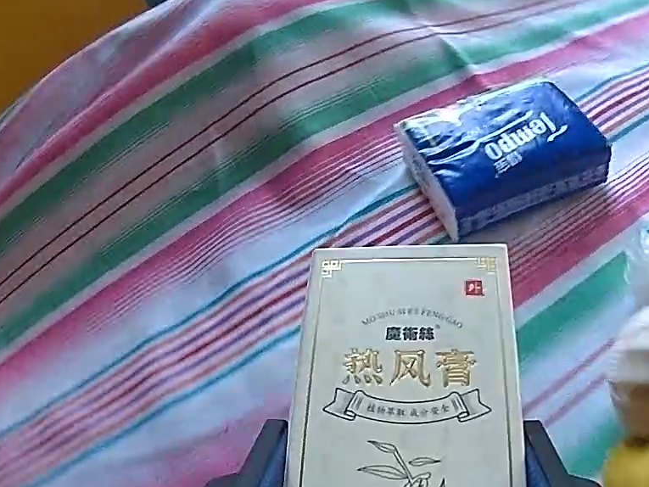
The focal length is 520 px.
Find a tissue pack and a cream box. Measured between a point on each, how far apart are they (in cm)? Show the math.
Tissue pack: at (506, 153), depth: about 19.3 cm
Cream box: at (405, 439), depth: about 11.2 cm
Gap in the image plane: about 9.4 cm
Depth gap = 19.3 - 11.2 = 8.1 cm
Straight-line distance = sqrt(gap in the image plane^2 + depth gap^2) = sqrt(9.4^2 + 8.1^2) = 12.4 cm
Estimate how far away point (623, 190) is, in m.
0.21
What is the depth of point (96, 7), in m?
0.53
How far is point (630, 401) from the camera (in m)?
0.13
